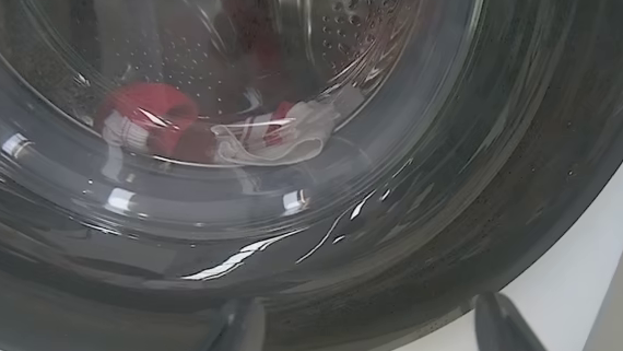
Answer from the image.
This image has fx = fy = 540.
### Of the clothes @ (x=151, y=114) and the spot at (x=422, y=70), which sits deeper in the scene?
clothes @ (x=151, y=114)

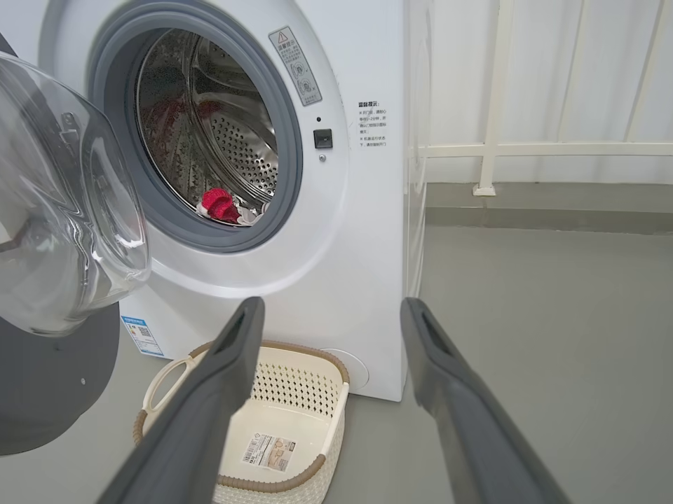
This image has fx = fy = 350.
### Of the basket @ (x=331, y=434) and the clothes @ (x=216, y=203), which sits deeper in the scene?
clothes

